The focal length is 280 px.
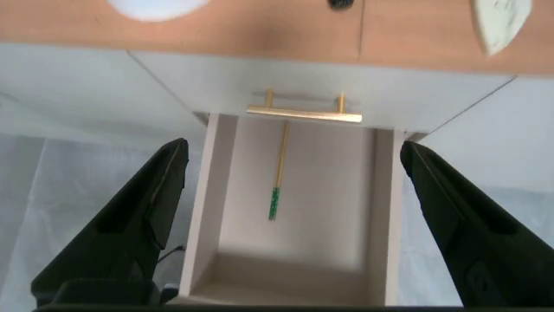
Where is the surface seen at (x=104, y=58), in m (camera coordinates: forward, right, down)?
(0.308, -0.186, -0.105)

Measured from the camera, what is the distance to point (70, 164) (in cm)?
111.6

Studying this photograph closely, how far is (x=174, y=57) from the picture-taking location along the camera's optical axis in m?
0.291

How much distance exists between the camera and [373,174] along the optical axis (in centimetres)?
61.1

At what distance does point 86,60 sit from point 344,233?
537 mm

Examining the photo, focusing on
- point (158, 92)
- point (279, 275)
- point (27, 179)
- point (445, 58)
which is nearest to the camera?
point (445, 58)

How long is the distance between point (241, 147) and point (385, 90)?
38.9 centimetres

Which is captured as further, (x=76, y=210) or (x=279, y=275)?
(x=76, y=210)

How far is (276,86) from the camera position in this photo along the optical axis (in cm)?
33.7

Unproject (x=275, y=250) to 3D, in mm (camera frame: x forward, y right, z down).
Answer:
(613, 3, 208)

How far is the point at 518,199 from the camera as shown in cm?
90.8

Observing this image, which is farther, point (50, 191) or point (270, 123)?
point (50, 191)

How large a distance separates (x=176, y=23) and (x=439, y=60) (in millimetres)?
228

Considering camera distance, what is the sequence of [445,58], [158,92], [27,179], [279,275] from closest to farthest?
[445,58]
[158,92]
[279,275]
[27,179]

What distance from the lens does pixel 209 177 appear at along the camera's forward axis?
0.505 m

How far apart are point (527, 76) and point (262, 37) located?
22.6 centimetres

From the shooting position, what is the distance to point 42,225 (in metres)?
1.074

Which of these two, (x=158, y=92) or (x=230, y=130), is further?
(x=230, y=130)

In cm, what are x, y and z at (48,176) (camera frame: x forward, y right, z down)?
(111.2, -89.5, 8.8)

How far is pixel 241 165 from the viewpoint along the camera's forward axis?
64.2cm

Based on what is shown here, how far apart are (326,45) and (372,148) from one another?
1.391 ft

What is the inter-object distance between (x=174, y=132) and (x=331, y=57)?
50.4 centimetres

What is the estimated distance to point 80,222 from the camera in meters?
1.066
